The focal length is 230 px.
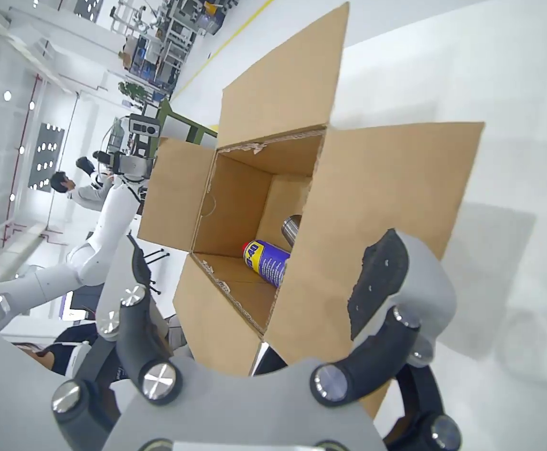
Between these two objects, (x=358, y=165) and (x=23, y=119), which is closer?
(x=358, y=165)

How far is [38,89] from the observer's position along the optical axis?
477.8 centimetres

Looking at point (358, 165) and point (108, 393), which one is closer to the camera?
point (108, 393)

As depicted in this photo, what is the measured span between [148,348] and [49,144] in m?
7.68

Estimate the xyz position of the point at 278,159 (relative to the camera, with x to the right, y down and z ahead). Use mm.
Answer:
(5, -114, 401)

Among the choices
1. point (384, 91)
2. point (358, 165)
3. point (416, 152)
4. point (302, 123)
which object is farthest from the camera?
point (384, 91)

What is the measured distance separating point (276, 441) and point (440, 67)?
1.386ft

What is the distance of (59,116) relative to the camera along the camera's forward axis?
16.613ft

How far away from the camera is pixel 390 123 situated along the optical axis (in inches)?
13.56

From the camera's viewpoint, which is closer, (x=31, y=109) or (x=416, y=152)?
(x=416, y=152)

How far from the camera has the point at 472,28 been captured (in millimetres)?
270

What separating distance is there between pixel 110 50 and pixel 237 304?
7.51 meters

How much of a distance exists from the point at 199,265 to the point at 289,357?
10.83 inches

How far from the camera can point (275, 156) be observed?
0.39m

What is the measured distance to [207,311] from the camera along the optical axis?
35.0 centimetres

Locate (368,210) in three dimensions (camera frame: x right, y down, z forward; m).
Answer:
(0.072, -0.011, 0.179)

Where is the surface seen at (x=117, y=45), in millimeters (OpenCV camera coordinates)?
(-3819, -4424, 4993)

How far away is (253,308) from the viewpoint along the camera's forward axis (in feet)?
0.99

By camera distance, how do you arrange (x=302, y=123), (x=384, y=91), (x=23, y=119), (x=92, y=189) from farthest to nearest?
(x=23, y=119) → (x=92, y=189) → (x=384, y=91) → (x=302, y=123)

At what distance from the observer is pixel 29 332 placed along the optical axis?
12.457 ft

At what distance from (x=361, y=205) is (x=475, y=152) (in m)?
0.08

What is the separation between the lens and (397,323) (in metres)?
0.07

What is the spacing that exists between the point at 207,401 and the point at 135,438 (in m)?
0.02
